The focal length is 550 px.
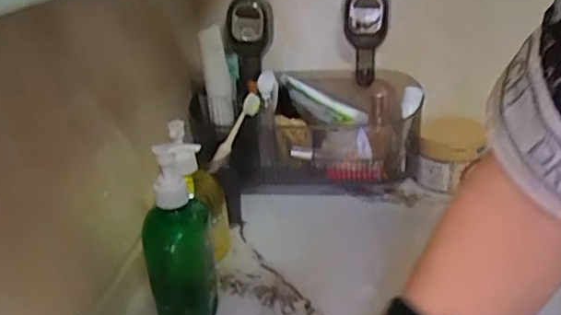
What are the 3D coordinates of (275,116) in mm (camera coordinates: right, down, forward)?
(-6, -56, 751)

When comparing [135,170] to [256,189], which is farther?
[256,189]

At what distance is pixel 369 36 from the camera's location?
0.750 metres

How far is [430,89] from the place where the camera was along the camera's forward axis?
79.7 centimetres

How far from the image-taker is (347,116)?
777 mm

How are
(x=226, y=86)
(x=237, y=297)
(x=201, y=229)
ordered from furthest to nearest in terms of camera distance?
(x=226, y=86) → (x=237, y=297) → (x=201, y=229)

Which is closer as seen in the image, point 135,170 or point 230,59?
point 135,170

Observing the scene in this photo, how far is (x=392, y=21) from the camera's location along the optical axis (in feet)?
2.429

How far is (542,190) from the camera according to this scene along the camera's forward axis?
0.314 meters

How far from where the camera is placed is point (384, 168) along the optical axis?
72.7 centimetres

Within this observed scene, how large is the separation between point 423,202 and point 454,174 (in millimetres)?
57

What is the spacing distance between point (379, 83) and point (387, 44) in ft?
0.187

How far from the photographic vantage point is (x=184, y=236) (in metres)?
0.512

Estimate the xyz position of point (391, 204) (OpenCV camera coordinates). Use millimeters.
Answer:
(152, 64, 752)

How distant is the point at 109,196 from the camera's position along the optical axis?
0.663 meters

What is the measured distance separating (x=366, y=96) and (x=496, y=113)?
48.9cm

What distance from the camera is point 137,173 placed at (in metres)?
0.680

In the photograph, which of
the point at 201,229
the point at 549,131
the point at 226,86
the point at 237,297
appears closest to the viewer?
the point at 549,131

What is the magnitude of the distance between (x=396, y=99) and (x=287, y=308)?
1.015ft

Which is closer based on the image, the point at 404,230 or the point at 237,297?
the point at 237,297

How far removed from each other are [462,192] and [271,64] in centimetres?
49.7

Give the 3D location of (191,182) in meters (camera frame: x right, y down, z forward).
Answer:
(-0.103, 0.029, 0.631)

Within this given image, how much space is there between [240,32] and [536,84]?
0.539m
